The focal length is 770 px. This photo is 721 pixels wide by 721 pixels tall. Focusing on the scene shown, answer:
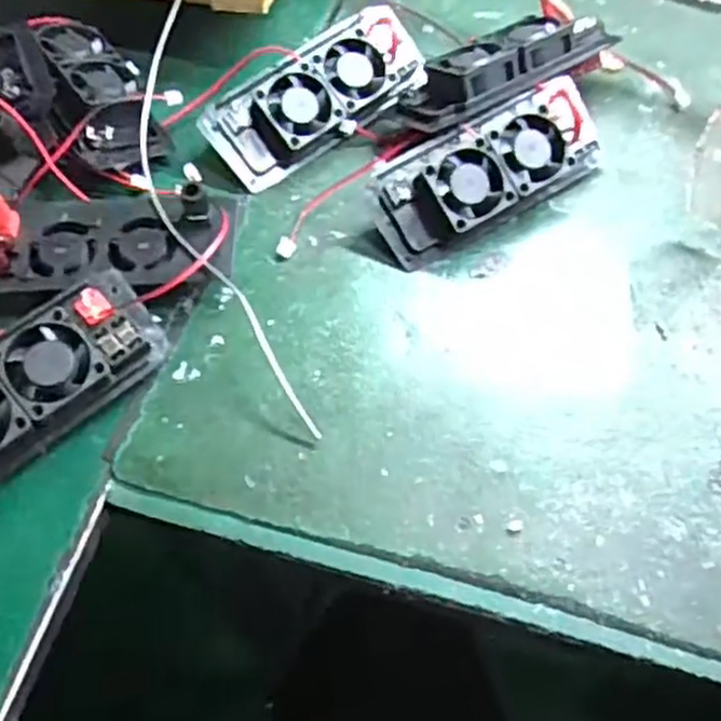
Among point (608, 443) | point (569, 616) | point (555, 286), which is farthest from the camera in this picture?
point (555, 286)

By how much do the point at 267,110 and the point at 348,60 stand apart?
0.193 ft

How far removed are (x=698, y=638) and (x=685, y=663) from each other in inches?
0.46

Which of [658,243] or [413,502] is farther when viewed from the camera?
[658,243]

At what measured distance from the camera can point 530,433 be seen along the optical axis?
1.213 feet

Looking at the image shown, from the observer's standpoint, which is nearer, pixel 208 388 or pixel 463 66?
pixel 208 388

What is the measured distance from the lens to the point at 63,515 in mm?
354

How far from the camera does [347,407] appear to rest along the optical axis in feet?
1.242

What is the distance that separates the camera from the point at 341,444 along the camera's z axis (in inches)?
14.50

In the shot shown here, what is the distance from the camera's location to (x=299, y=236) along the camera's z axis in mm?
430

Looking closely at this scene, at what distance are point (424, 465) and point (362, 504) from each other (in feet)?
0.115

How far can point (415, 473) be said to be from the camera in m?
0.361

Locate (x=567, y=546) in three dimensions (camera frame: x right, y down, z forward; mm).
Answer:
(91, 82, 341)

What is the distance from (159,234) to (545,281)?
20.8 cm

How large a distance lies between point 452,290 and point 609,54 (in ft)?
0.690

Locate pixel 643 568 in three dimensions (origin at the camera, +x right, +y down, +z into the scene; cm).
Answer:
(12.3, 9.0, 33.6)

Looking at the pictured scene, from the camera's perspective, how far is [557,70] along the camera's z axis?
43.8 cm

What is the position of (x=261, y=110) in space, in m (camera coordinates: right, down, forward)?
(-0.056, -0.141, 0.435)

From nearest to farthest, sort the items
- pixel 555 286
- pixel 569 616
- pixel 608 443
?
pixel 569 616
pixel 608 443
pixel 555 286

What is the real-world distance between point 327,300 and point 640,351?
0.163m

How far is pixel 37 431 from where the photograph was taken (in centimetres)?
35.0

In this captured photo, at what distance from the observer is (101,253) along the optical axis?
1.335 feet

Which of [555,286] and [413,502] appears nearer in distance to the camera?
[413,502]
